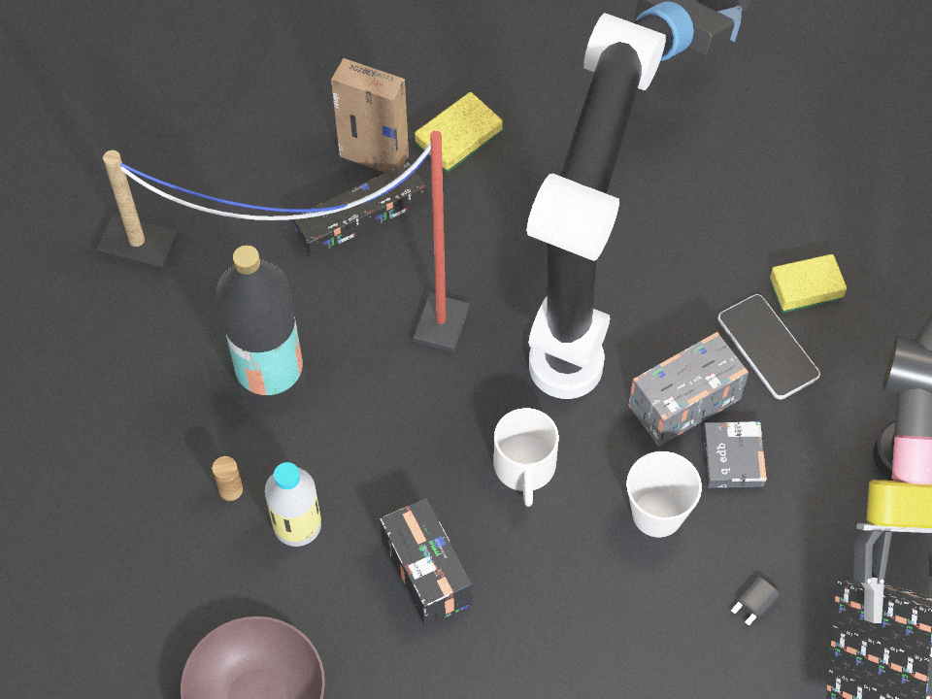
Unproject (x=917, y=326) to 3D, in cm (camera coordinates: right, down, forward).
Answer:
(60.4, -3.1, 242.9)

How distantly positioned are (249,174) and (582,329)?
0.582 meters

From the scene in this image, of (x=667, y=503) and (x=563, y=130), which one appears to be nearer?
(x=667, y=503)

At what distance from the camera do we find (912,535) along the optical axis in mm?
2286

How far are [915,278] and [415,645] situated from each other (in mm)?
850

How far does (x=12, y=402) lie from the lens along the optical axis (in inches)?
93.63

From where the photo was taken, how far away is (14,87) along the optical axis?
2620 mm

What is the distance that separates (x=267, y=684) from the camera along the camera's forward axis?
2.191 m

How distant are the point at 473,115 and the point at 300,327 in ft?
1.320

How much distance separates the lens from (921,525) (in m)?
1.942

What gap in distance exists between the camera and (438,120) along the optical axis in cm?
255.7

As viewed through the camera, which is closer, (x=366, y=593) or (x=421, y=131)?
(x=366, y=593)

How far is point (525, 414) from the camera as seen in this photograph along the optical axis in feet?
7.530

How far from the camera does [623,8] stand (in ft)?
8.814

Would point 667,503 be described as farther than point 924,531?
Yes

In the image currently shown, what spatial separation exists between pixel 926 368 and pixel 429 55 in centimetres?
100.3

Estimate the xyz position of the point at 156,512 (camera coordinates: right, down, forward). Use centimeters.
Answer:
(-39.2, 20.6, 230.4)
